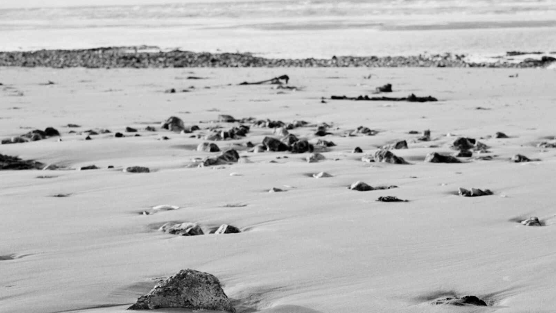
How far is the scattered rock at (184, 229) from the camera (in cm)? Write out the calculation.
Edge pixels: (159, 228), (202, 229)
True span ≈ 17.6 cm
Apparent span = √((202 − 159)² + (229 − 228)²) = 43 px
Focal length ≈ 850 px
Distance from the camera = focal length × true span ÷ apparent span = 850 × 17.6 ÷ 43 = 347.9 cm
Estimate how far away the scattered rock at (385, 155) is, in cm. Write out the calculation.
Edge pixels: (361, 158), (406, 160)
True span ≈ 28.2 cm
Apparent span = √((406 − 361)² + (160 − 158)²) = 45 px
Distance from the camera = focal length × true span ÷ apparent span = 850 × 28.2 ÷ 45 = 532.7 cm
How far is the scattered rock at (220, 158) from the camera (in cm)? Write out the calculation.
Edge pixels: (202, 165), (238, 153)
True span ≈ 24.0 cm
Apparent span = √((238 − 202)² + (165 − 153)²) = 38 px
Distance from the camera = focal length × true span ÷ apparent span = 850 × 24.0 ÷ 38 = 536.8 cm
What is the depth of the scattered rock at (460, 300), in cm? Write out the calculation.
Edge pixels: (433, 300), (485, 301)
True span ≈ 16.2 cm
Apparent span = √((485 − 433)² + (301 − 300)²) = 52 px
Distance from the camera = focal length × true span ÷ apparent span = 850 × 16.2 ÷ 52 = 264.8 cm
